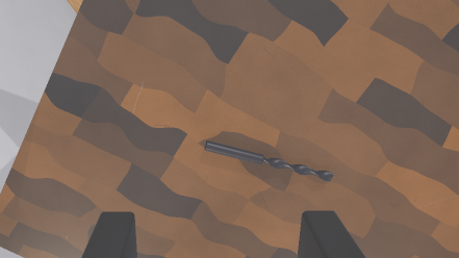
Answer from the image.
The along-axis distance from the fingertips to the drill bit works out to 7.3 cm.
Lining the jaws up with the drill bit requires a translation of 3.1 cm right and 0.1 cm up.
